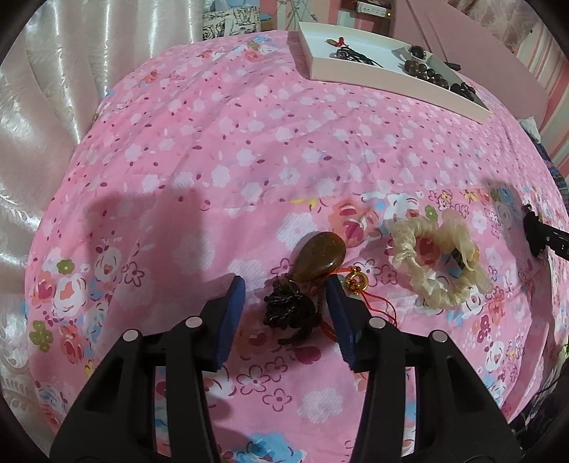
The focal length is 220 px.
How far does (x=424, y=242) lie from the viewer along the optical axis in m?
0.137

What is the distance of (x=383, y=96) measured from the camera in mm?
227

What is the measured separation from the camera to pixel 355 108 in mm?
206

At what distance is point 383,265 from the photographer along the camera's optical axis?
0.131 metres

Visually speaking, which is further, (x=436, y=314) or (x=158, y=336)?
(x=436, y=314)

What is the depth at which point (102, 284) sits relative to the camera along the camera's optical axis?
0.116 m

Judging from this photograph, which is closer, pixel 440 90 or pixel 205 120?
pixel 205 120

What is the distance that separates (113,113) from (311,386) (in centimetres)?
36.3

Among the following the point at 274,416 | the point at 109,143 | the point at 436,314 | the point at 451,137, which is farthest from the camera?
the point at 451,137

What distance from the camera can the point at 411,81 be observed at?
209mm

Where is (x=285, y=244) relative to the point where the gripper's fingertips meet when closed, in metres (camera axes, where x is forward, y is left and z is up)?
(0.006, -0.001, 0.024)

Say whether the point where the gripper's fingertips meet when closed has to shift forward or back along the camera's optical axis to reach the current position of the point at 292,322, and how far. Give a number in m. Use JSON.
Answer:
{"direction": "back", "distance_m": 0.018}

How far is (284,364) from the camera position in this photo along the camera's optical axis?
0.106 meters

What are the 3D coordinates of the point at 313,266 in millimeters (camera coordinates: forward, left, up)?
(122, -17, -22)

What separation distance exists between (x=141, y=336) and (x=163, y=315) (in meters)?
0.045

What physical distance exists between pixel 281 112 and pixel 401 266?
17.0cm

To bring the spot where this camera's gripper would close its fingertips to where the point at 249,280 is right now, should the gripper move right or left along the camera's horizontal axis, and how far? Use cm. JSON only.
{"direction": "left", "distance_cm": 2.0}

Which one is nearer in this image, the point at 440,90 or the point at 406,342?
the point at 406,342

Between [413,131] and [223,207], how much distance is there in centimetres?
21.2

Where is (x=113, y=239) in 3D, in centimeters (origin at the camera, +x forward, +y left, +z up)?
(13.0, 12.9, -0.9)

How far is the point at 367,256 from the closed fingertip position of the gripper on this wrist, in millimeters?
56

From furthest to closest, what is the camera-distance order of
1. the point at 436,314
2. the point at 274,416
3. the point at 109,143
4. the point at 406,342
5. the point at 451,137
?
the point at 451,137, the point at 109,143, the point at 436,314, the point at 274,416, the point at 406,342

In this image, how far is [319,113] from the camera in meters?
0.195

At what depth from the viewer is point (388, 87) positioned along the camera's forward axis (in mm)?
228

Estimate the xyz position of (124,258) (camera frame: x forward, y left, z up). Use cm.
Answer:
(12.5, 11.4, -2.2)

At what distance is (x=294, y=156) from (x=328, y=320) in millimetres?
121

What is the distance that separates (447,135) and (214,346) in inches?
12.24
